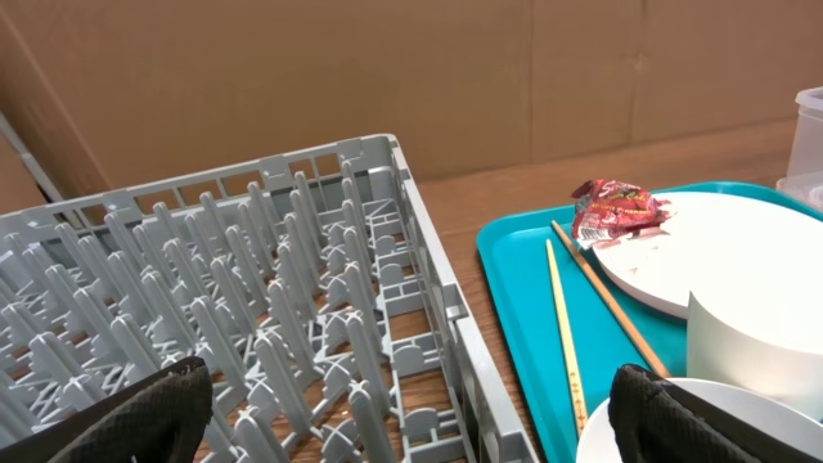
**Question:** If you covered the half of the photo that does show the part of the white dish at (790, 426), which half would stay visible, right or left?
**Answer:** Left.

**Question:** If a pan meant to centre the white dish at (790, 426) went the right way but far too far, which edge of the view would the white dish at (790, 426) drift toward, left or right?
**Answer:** Left.

